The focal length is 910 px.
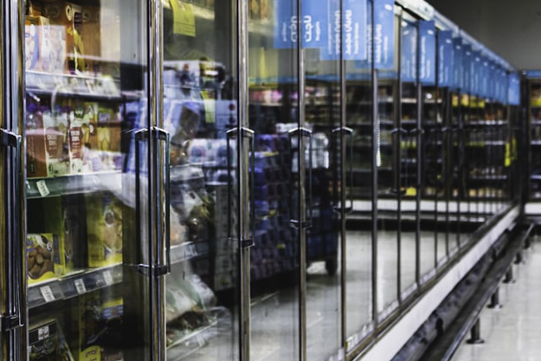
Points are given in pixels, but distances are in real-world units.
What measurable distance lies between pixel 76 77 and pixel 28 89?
0.22 m

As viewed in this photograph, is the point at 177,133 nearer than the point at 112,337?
No

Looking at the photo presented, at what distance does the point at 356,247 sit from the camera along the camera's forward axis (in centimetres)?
495

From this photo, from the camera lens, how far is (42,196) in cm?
224

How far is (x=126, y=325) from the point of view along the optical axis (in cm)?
248

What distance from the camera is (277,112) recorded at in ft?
12.6

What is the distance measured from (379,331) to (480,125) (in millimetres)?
6536

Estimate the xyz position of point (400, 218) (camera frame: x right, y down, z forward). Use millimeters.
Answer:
(862, 254, 6135)

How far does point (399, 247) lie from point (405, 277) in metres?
0.32

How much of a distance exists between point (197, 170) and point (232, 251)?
1.01 ft

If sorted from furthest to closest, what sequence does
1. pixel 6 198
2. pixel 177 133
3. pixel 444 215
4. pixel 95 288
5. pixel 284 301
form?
pixel 444 215, pixel 284 301, pixel 177 133, pixel 95 288, pixel 6 198

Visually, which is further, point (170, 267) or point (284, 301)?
point (284, 301)

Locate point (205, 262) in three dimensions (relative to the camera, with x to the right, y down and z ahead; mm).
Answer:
(-225, 286, 3152)

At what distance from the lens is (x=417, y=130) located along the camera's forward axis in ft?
22.6

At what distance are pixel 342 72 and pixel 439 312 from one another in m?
2.90

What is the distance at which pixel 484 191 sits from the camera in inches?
444

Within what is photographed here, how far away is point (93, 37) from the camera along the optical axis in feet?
8.10

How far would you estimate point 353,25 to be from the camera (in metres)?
4.34

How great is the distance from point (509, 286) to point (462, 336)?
423 centimetres

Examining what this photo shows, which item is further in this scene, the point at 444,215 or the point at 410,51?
the point at 444,215

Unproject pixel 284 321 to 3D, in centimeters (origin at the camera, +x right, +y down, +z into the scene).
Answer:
(6, 58, 378)

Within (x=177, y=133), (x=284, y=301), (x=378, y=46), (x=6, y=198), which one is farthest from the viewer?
(x=378, y=46)

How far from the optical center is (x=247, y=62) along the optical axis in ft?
10.1
